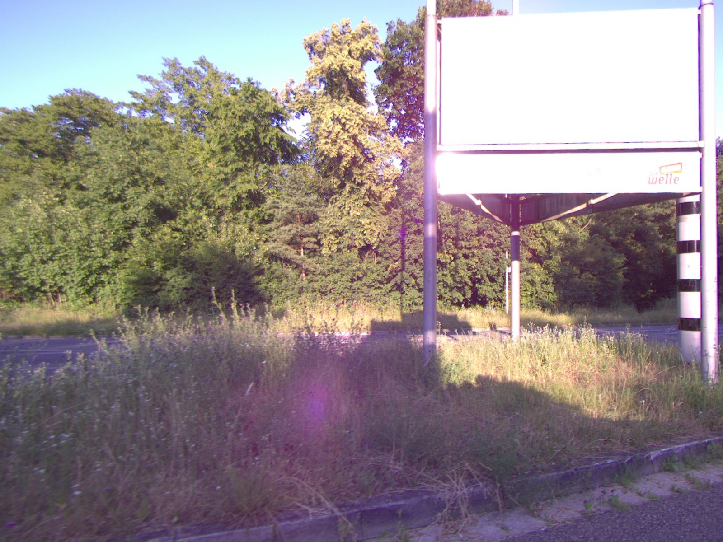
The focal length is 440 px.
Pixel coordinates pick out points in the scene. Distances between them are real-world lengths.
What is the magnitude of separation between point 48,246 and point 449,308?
21429 mm

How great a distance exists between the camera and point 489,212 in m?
7.17

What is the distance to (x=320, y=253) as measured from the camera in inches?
1138

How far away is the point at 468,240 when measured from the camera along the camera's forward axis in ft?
87.1

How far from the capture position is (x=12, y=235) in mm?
22786

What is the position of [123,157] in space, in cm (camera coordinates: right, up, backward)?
(-1300, 596, -2518)

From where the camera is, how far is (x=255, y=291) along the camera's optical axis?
2498 centimetres

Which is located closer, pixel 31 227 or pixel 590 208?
pixel 590 208

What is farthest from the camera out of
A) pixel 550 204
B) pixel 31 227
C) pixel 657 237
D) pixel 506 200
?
pixel 657 237

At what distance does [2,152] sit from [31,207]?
12.6 meters

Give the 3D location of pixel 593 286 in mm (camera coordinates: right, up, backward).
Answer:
(17178, -1110, -32076)

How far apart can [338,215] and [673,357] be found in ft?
76.7

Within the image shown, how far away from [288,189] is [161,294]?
31.8ft

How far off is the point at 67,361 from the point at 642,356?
10697 millimetres

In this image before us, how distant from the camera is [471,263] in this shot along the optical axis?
26.9 metres

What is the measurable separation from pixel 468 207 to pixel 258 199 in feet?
96.3

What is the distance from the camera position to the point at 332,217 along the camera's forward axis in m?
28.6

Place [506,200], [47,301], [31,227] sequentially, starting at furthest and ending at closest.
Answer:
[47,301], [31,227], [506,200]

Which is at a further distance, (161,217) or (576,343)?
(161,217)

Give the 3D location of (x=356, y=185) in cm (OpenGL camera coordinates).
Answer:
(-30, 525, -2866)

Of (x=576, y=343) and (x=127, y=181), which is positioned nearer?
(x=576, y=343)

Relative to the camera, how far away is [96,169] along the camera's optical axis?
82.1ft

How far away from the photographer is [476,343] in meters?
6.86
